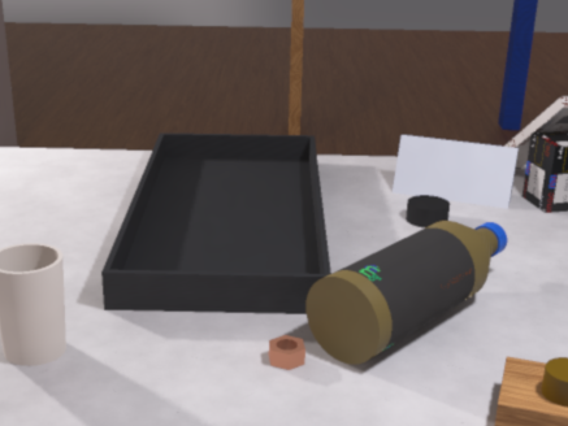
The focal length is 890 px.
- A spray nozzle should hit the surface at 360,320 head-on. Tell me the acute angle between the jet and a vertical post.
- 90°
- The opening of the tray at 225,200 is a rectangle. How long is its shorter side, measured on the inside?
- 17.7 cm
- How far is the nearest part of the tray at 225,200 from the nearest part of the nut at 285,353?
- 5.9 cm
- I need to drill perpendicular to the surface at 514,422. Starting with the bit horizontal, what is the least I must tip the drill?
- 0°
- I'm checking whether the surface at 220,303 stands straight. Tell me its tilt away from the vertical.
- 0°
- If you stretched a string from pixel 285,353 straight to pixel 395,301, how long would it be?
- 8.9 cm
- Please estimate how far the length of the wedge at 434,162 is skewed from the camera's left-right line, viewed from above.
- 20°
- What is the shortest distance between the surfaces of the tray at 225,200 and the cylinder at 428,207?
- 9.0 cm
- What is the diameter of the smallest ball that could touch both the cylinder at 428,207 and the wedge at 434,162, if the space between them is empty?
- 4.5 cm
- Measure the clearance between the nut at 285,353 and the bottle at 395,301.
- 1.2 cm
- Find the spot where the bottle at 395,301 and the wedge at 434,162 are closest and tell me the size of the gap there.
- 16.8 cm
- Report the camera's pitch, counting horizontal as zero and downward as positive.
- 22°
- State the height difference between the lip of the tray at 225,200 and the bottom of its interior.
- 2.9 cm
